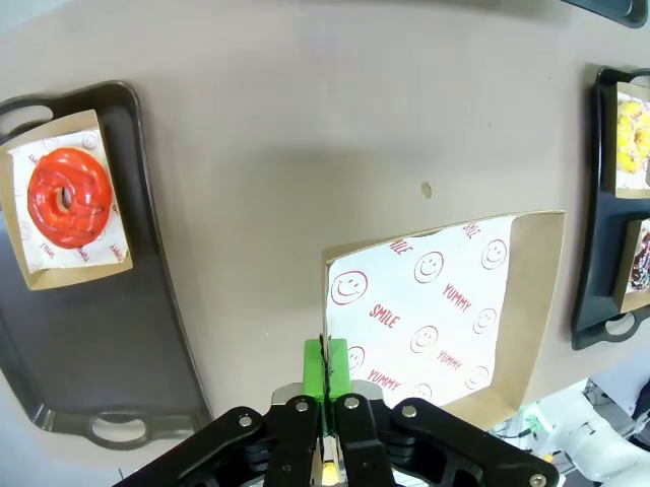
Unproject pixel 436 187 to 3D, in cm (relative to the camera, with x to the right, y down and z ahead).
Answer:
(11.0, -6.0, 34.8)

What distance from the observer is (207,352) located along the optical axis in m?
0.371

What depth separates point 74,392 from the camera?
36.4 centimetres

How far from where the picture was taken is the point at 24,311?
12.68 inches

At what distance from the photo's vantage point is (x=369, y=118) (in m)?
0.318

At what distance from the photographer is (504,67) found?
0.317 metres

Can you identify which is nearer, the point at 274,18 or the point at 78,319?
the point at 274,18

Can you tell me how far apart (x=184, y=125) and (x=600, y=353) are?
0.688m

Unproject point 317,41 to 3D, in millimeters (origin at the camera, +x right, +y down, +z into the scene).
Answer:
(-6, -183, 289)

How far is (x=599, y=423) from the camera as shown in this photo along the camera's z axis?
0.552 meters

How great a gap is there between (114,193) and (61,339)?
20.7 cm

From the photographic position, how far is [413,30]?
0.296 m

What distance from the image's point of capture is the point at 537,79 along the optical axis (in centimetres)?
32.5

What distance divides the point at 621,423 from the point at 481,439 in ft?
9.904

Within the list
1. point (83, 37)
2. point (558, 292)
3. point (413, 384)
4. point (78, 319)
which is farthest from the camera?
point (558, 292)

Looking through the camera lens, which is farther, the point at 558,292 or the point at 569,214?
the point at 558,292

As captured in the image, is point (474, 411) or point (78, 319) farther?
point (78, 319)

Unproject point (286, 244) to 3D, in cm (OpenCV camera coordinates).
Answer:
(-3.6, -0.4, 34.5)

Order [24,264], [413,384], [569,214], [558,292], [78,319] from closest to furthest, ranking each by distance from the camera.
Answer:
[413,384]
[24,264]
[78,319]
[569,214]
[558,292]

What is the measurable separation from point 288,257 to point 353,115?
146mm

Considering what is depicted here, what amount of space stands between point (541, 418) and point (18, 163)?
0.993 metres

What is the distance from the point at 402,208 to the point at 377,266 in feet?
0.693

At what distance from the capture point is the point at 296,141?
0.316 m
